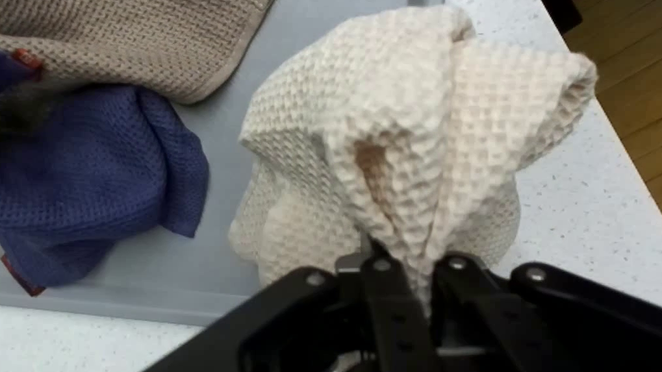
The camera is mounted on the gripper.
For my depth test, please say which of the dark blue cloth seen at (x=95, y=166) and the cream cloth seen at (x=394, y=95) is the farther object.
Probably the dark blue cloth.
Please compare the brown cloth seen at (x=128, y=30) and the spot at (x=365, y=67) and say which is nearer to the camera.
The spot at (x=365, y=67) is closest.
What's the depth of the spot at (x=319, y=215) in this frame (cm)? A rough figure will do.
Maybe 16 cm.
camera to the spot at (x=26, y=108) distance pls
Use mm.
About 324 mm.
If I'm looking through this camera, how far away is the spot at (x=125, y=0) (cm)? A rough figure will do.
31 cm.
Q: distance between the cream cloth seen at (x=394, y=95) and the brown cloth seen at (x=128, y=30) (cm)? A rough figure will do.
~25 cm
